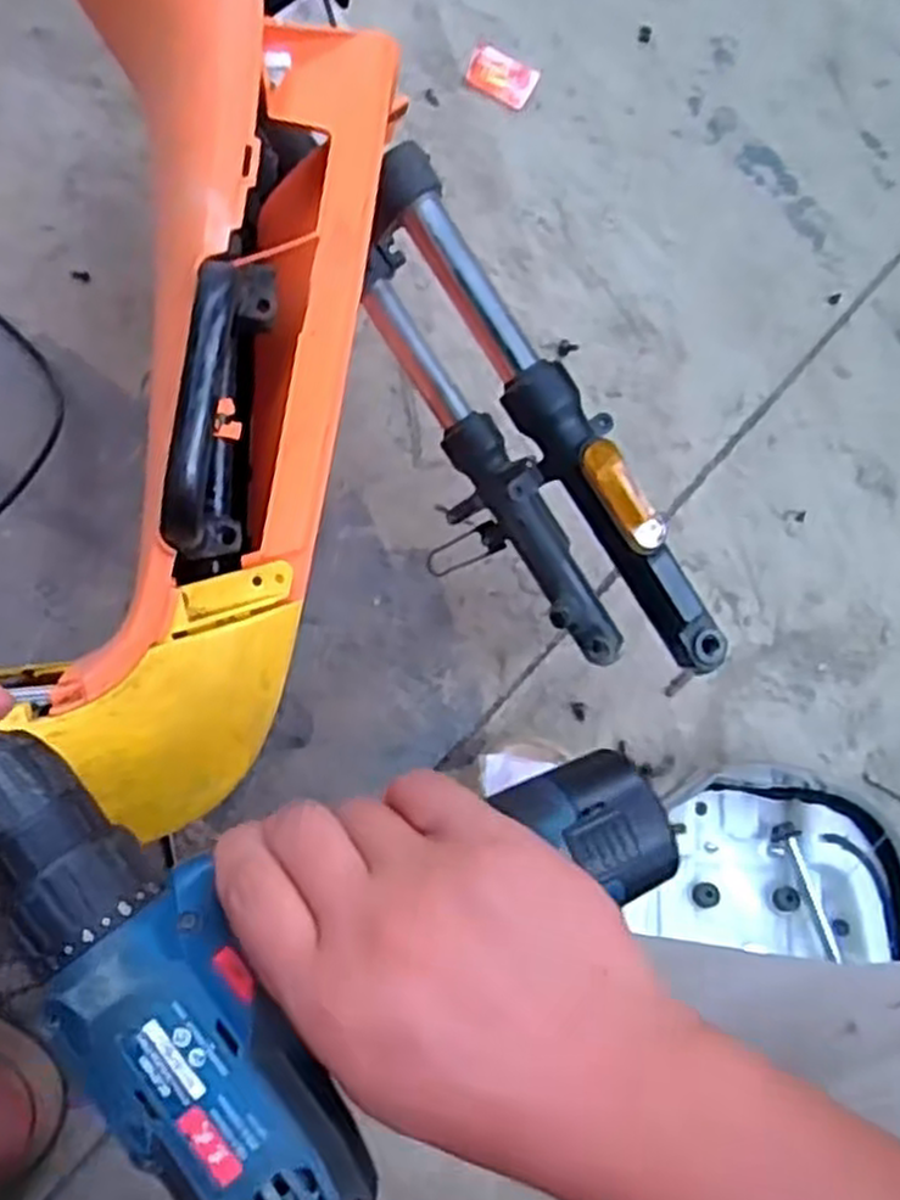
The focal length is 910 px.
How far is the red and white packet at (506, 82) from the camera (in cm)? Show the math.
Endpoints: (468, 61), (532, 94)
Actual size ≈ 6.7 cm
Apparent size = √((532 − 468)² + (94 − 61)²) = 72 px
Depth = focal length × actual size / apparent size = 910 × 6.7 / 72 = 84.7 cm
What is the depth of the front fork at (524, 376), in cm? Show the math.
Endpoints: (402, 141), (680, 667)
Actual size ≈ 39.8 cm
Apparent size = √((680 − 402)² + (667 − 141)²) = 595 px
Depth = focal length × actual size / apparent size = 910 × 39.8 / 595 = 60.9 cm
